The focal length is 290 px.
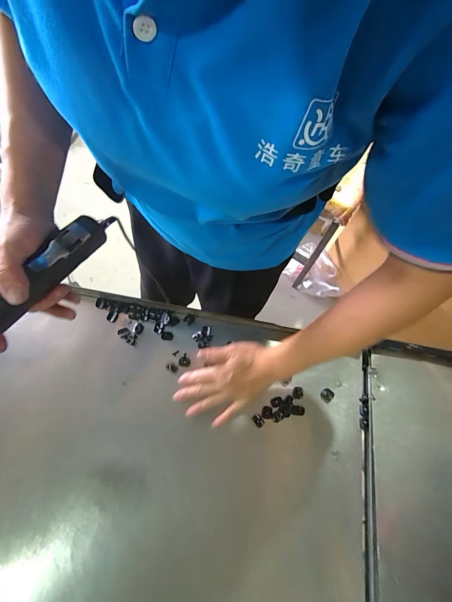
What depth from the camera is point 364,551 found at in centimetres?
41.4

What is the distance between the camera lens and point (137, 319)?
1.692 ft

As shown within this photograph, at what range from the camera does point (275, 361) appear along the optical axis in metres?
0.409

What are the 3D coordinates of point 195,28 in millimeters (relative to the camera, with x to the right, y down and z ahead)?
(-16, -144, 154)

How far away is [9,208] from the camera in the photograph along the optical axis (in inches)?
11.31

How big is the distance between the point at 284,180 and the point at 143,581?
50.9cm

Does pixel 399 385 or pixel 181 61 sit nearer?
pixel 181 61

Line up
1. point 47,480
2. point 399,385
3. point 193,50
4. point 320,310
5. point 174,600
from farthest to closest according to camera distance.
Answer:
point 320,310, point 399,385, point 47,480, point 174,600, point 193,50

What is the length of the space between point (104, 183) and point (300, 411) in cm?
45.1

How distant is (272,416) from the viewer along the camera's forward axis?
462mm

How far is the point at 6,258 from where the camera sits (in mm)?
255

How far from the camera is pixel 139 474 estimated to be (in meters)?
0.430

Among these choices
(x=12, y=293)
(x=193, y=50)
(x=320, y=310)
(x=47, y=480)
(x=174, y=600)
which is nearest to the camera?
(x=193, y=50)

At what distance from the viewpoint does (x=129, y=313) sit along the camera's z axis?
518 mm

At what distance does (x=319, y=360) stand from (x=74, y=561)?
0.420 meters

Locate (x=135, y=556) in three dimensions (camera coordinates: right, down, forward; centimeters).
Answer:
(-12.2, 34.3, 39.0)

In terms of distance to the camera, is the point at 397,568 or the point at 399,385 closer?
the point at 397,568

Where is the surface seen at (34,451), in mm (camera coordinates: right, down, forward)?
(-292, 230, 443)

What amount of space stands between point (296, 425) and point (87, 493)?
0.326 metres

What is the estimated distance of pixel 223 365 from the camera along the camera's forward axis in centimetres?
43.9

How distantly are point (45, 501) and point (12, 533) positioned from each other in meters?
0.047

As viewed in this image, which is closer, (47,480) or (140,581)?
(140,581)

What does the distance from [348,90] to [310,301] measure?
4.081 ft
